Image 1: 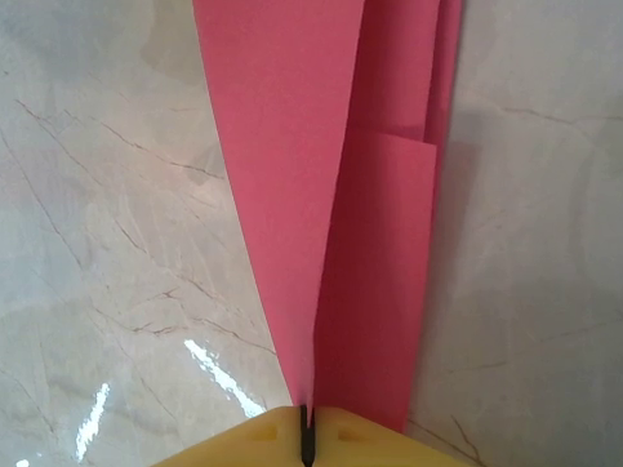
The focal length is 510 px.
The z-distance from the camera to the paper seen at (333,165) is 85 millimetres.
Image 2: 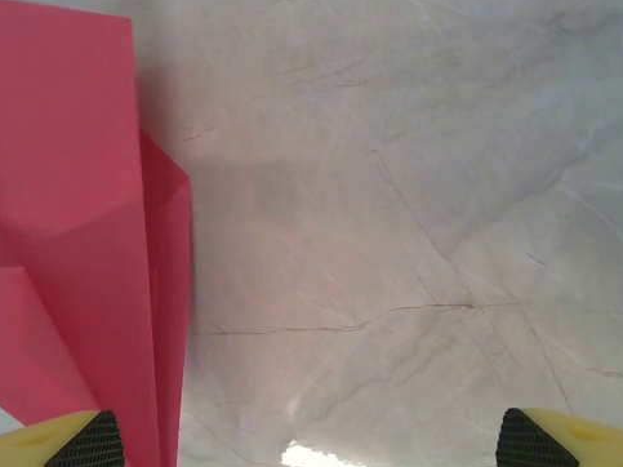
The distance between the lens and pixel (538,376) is 145 millimetres.
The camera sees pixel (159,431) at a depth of 174 millimetres.
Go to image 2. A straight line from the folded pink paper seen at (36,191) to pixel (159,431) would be 90 millimetres long.
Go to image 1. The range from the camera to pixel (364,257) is 84 millimetres.
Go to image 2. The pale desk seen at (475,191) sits 154 millimetres from the camera.
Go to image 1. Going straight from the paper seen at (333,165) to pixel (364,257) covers 16 millimetres.
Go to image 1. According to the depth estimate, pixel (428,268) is 81 millimetres from the camera.
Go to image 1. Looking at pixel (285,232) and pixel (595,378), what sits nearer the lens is pixel (595,378).
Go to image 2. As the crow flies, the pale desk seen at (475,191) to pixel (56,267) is 134 millimetres.
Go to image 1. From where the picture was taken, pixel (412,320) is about 83 millimetres away.
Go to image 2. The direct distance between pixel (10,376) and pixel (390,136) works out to 146 millimetres.
